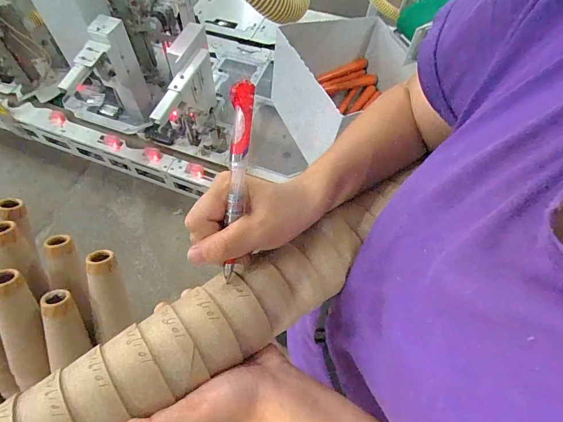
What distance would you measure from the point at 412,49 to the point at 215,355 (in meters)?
0.711

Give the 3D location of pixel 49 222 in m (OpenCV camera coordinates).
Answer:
(-0.988, 0.048, 1.388)

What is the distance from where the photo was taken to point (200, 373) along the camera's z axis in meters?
0.244

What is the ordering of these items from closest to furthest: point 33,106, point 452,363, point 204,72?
point 452,363 < point 204,72 < point 33,106

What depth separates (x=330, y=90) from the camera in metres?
0.933

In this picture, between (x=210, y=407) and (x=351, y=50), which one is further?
(x=351, y=50)

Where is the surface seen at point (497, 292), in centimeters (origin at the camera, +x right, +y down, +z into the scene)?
(10.7, 4.1, 18.6)

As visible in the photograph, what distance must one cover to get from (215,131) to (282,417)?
101.6 cm

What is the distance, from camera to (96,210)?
4.816 ft

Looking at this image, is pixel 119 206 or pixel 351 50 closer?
pixel 351 50

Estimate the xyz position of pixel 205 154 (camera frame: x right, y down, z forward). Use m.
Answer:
(-0.268, -0.196, 1.194)

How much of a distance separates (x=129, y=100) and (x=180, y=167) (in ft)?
1.209

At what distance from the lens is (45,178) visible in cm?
170.5

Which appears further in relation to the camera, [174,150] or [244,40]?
[244,40]

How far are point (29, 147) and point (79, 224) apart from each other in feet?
2.188

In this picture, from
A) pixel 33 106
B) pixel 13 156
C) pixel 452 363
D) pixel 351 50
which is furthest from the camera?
pixel 13 156

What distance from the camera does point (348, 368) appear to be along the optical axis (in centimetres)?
31.7

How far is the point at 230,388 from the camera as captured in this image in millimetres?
243

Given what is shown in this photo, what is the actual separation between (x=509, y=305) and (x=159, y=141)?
47.86 inches

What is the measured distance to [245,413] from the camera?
0.242m

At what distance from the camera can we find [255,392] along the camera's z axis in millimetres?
246

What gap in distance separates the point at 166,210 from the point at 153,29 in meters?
0.700

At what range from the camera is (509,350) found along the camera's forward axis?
176mm
